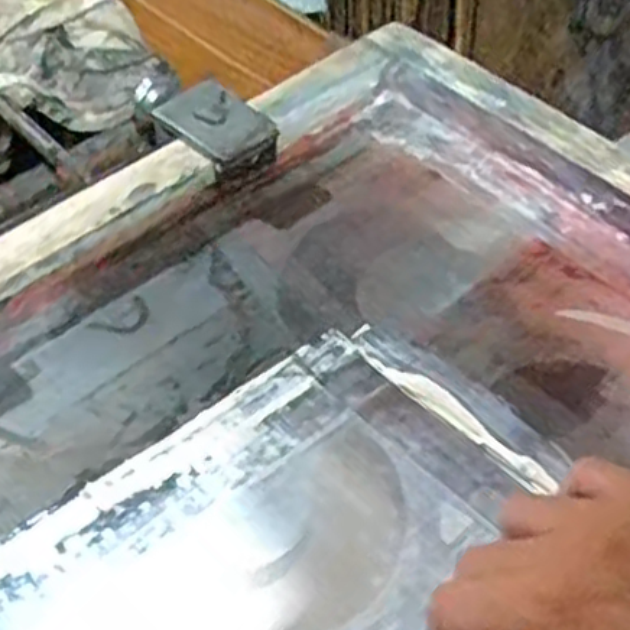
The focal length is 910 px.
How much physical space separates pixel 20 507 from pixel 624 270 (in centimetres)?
40.4

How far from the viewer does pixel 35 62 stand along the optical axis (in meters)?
0.72

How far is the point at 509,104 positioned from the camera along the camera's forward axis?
0.66 m

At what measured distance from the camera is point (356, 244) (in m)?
0.62

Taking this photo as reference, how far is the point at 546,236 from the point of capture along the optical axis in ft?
2.07

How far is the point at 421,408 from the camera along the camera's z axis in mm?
531

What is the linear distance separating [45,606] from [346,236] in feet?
1.02

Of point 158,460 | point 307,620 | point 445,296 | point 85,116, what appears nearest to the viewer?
point 307,620

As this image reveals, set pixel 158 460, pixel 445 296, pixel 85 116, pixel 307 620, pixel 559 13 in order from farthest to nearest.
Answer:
pixel 559 13
pixel 85 116
pixel 445 296
pixel 158 460
pixel 307 620

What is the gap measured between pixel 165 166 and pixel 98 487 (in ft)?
0.77

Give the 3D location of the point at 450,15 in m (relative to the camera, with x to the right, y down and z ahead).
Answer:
(0.207, -0.461, 1.482)

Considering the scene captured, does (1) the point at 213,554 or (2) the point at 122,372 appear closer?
(1) the point at 213,554

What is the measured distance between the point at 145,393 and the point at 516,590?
28.9cm

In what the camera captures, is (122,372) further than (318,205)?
No

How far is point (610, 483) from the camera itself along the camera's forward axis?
337 mm

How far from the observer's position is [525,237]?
632 mm

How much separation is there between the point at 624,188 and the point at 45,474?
407 millimetres

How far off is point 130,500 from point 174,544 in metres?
0.04

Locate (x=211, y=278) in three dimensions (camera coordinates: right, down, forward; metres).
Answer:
(-0.067, -0.024, 0.594)

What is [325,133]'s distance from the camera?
690mm

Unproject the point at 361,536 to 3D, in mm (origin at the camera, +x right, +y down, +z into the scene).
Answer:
(25, 117, 475)

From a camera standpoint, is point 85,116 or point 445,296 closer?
point 445,296

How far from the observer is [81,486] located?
1.612ft
